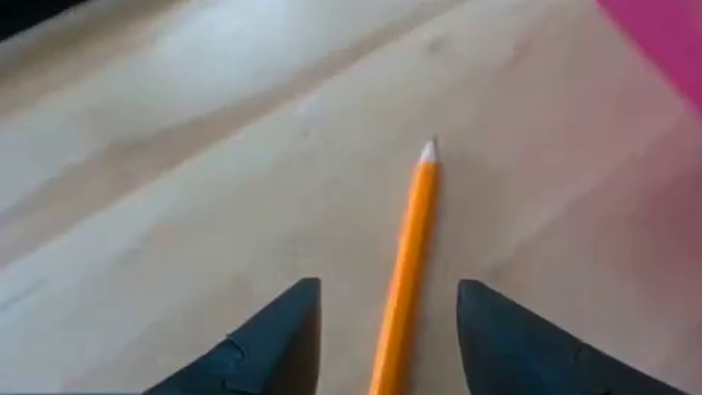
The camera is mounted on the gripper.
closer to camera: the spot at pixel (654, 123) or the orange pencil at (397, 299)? the orange pencil at (397, 299)
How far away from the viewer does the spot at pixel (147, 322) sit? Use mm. approximately 136 millimetres
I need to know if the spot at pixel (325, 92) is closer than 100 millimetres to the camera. no
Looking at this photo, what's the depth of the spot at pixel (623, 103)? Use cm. approximately 17.0 centimetres
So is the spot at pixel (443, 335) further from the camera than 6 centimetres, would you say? yes
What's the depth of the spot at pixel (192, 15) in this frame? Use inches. approximately 7.8 inches
